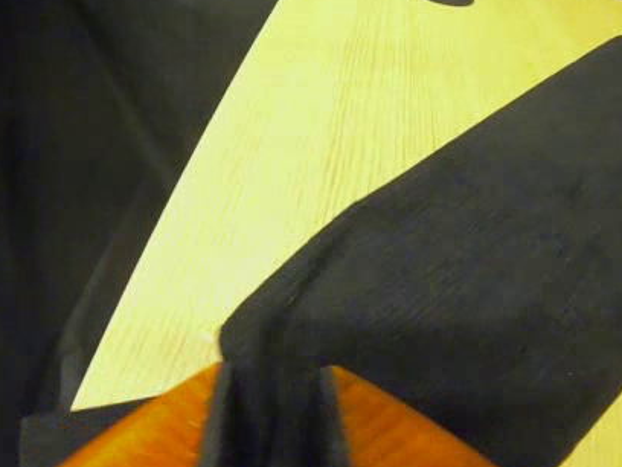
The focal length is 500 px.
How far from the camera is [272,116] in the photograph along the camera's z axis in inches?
9.47

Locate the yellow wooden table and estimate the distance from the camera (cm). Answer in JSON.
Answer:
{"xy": [330, 128], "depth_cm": 23.4}

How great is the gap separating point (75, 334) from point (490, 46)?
0.672 m

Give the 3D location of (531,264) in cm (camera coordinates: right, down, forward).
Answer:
(8.7, 1.6, 17.7)

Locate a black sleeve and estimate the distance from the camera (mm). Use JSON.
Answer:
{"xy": [512, 264], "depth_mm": 177}

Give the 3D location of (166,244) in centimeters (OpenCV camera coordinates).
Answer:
(-5.7, 0.6, 18.6)

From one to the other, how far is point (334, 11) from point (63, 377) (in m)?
0.634

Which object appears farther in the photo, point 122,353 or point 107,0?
point 107,0

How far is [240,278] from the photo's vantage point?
17.5cm

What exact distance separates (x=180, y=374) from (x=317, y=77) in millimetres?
201

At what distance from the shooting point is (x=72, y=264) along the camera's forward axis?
2.156 ft

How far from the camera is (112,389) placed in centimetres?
14.2

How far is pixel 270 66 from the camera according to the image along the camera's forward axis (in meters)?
0.273

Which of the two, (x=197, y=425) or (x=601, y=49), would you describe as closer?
(x=197, y=425)

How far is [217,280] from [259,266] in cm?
1.7

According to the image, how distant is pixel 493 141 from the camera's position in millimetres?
232

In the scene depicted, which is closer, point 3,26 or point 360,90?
point 360,90

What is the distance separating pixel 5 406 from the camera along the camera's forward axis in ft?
1.562

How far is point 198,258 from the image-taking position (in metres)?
0.181
